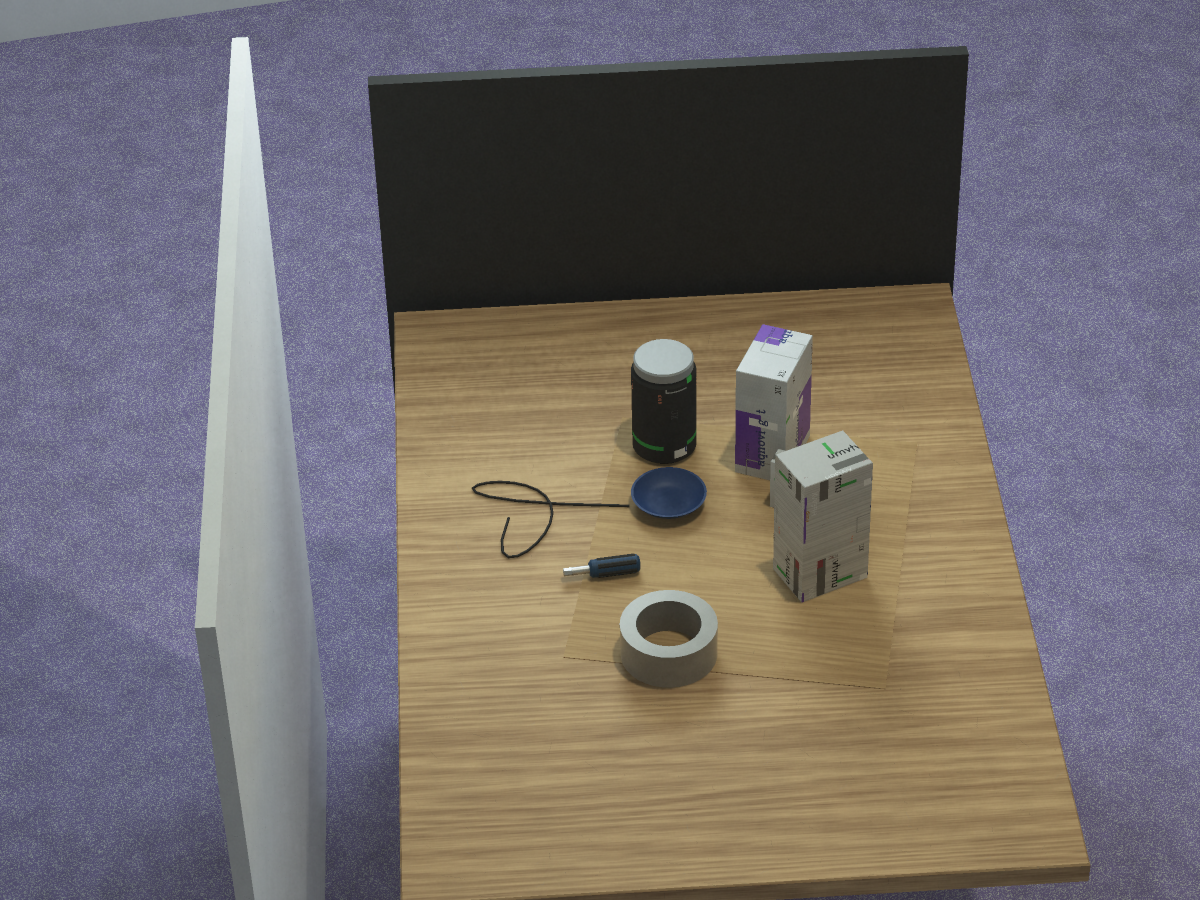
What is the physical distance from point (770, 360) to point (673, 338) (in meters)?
0.324

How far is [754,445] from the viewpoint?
12.258 feet

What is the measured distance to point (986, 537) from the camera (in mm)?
3676

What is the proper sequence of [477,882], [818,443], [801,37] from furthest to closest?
[801,37]
[818,443]
[477,882]

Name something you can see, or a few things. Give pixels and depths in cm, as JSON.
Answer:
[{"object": "screwdriver", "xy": [607, 566], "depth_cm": 362.0}]

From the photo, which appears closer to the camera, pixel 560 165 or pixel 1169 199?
pixel 560 165

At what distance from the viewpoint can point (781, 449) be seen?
3724mm

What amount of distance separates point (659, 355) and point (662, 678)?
0.451 m

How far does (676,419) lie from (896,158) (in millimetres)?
500

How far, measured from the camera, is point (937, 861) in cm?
328.0

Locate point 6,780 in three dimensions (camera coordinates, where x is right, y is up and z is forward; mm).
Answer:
(-880, -490, 4495)

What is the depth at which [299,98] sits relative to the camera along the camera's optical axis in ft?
19.242

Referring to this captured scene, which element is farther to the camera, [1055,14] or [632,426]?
[1055,14]

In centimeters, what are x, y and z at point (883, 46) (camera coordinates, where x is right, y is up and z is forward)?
(55.8, 79.4, 595.9)

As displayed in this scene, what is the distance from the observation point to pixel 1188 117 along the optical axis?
18.859 ft

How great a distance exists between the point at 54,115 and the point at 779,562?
2.675 metres

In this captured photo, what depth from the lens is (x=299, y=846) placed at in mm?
3883

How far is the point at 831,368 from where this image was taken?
12.900 feet
